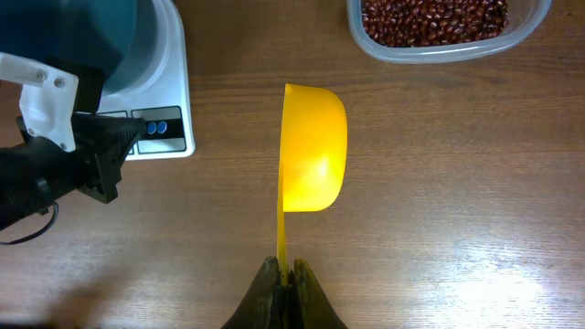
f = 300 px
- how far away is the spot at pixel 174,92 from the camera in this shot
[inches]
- about 14.0 in
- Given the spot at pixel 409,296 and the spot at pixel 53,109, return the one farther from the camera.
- the spot at pixel 409,296
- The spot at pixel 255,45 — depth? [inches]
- about 14.1 in
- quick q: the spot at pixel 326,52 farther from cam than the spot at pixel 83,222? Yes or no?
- no
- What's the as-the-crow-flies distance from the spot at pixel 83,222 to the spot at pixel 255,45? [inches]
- about 13.5 in
